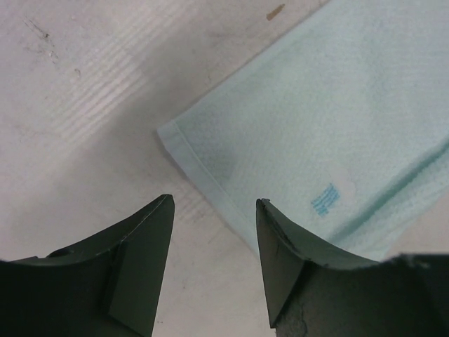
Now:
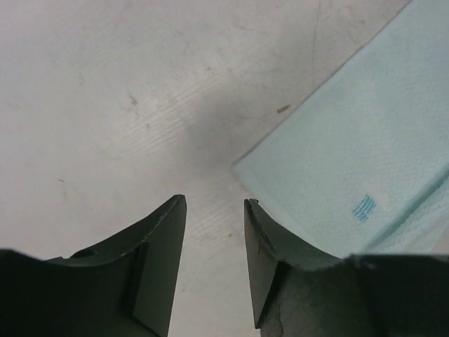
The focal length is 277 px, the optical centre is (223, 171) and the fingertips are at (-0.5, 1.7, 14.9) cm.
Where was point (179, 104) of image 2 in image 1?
[120, 30]
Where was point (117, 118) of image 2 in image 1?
[26, 68]
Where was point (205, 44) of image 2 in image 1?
out of view
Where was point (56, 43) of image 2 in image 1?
out of view
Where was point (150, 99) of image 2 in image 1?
[71, 27]
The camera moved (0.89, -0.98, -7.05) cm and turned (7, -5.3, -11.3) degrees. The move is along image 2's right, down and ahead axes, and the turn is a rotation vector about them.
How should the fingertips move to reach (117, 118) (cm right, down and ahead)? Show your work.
Same point in image 1: (26, 68)
Lens distortion: small
With the camera's turn undone = (26, 68) rotated by (-7, 5.3, 11.3) degrees = (87, 79)
Disparity in y = 79 - 118 = -39 px
Pixels from centre = 79 - 171 = -92 px
Depth = (focal length · move down - pixels from centre · move ahead) / disparity = (277 · (-0.98) - (-92) · (-7.05)) / (-39) = (-271.46 - 648.6) / (-39) = -920.06 / (-39) = 23.6 cm
Right of the camera = (x - centre x) · depth / focal length = (117 - 223) · 23.6 / 277 = -9.0 cm
Down from the camera = (y - centre y) · depth / focal length = (118 - 171) · 23.6 / 277 = -4.5 cm
From the fingertips = (right, down, depth) - fingertips = (-9.0, -4.5, 23.6) - (-0.5, 1.7, 14.9) = (-8.5, -6.2, 8.7) cm
Between the fingers? no
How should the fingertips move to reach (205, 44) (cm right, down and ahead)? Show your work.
Same point in image 1: out of view, so can't triangulate
Depth by eye ≈ 21.7 cm
Right of the camera = (x - centre x) · depth / focal length = (205 - 223) · 21.7 / 277 = -1.4 cm
Down from the camera = (y - centre y) · depth / focal length = (44 - 171) · 21.7 / 277 = -9.9 cm
From the fingertips = (right, down, depth) - fingertips = (-1.4, -9.9, 21.7) - (-0.5, 1.7, 14.9) = (-0.9, -11.6, 6.8) cm
Between the fingers? no
